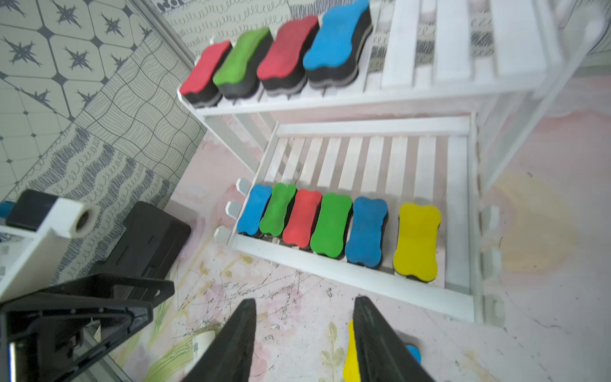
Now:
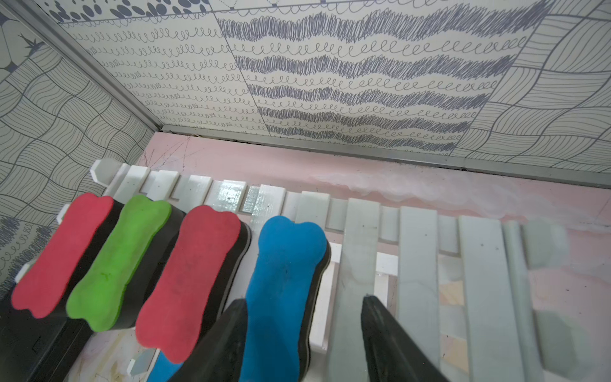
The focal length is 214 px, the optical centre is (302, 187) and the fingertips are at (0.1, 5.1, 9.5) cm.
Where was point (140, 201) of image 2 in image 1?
[245, 35]
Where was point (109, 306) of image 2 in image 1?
[238, 70]
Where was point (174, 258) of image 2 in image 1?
[275, 43]
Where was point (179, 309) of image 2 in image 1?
[282, 57]
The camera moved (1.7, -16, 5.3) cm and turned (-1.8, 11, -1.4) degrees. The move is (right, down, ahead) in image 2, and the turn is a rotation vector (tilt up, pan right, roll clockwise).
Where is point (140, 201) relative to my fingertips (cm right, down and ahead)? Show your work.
In image 1: (245, 35)
Lens distortion: small, but non-square pixels can throw off triangulation
Depth ~ 14.1 cm
Right of the camera = (x - centre x) * depth / focal length = (140 - 302) * 14.1 / 214 = -10.7 cm
Down from the camera = (y - centre y) * depth / focal length = (201 - 187) * 14.1 / 214 = 0.9 cm
From the fingertips = (right, down, depth) - fingertips = (-10.7, 0.9, 14.1) - (0.1, 5.1, 9.5) = (-10.8, -4.2, 4.6) cm
Between the fingers? no
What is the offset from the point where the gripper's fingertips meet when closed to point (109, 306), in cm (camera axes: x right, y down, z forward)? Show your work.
In image 1: (238, 70)
Lens distortion: small
With the camera's turn undone = (238, 70) rotated by (1.8, -11, 1.4) degrees = (192, 49)
Shift in y = 49 - 306 = -257 px
Pixels from centre = 49 - 187 = -138 px
Depth = (focal length * move down - pixels from centre * move ahead) / shift = (214 * (-16) - (-138) * 5.3) / (-257) = (-3424 - (-731.4)) / (-257) = -2692.6 / (-257) = 10.5 cm
Right of the camera ~ -9.5 cm
Down from the camera ~ 5.5 cm
From the fingertips = (right, down, depth) - fingertips = (-9.5, 5.5, 10.5) - (0.1, 5.1, 9.5) = (-9.6, 0.4, 1.0) cm
Between the fingers? no
